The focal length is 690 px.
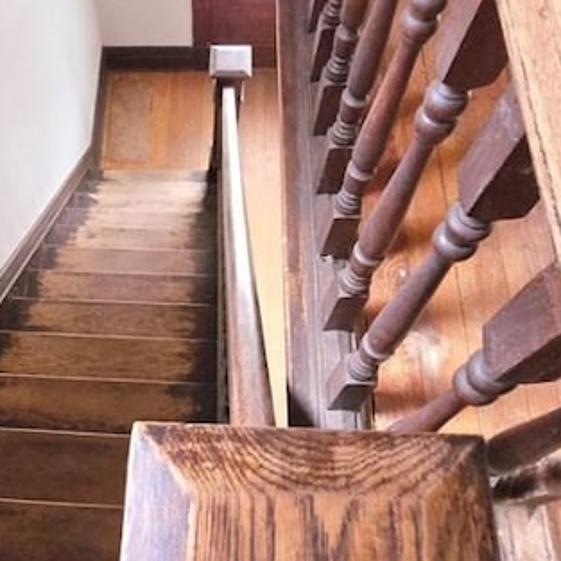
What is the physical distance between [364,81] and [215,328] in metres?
1.36

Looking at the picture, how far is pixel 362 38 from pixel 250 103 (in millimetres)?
3816

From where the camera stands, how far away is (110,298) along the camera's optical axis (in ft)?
8.54

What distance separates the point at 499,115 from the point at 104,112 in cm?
471

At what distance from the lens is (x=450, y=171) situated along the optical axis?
4.51ft

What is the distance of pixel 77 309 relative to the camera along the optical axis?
244 cm

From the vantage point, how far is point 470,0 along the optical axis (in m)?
0.64

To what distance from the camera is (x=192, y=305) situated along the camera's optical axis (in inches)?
96.8

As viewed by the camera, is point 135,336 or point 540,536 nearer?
point 540,536

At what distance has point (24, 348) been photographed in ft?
7.09

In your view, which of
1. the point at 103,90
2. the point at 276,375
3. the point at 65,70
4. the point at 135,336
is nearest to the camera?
the point at 135,336

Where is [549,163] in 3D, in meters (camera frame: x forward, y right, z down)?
(0.37, 0.13, -0.06)

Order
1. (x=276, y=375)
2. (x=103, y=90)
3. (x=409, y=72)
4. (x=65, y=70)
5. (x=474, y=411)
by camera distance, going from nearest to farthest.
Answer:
(x=409, y=72), (x=474, y=411), (x=276, y=375), (x=65, y=70), (x=103, y=90)

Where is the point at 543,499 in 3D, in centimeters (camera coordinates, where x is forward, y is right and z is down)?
(99, 35, 30)

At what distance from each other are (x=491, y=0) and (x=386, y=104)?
0.34 m

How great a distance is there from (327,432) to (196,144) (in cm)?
461

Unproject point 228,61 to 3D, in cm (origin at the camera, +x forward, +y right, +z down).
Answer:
(295, -23, -93)

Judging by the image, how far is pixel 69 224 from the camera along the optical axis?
347cm

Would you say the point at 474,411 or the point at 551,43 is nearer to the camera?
the point at 551,43

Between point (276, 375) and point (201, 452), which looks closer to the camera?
point (201, 452)

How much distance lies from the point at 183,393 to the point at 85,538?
0.56 meters

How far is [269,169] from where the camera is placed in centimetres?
424

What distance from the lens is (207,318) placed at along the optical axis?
2.40 metres
